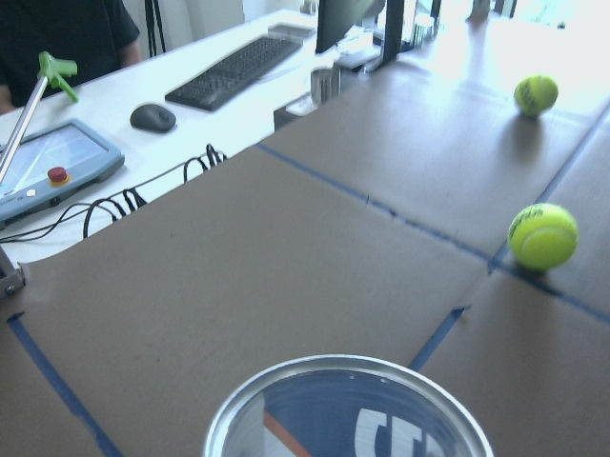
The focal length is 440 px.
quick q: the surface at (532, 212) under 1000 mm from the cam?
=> yes
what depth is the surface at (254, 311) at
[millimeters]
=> 459 mm
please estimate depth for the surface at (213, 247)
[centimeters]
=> 53.3 cm
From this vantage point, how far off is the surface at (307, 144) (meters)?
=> 0.710 m
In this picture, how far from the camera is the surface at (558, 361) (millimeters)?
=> 408 mm
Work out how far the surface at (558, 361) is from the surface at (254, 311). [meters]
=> 0.292 m
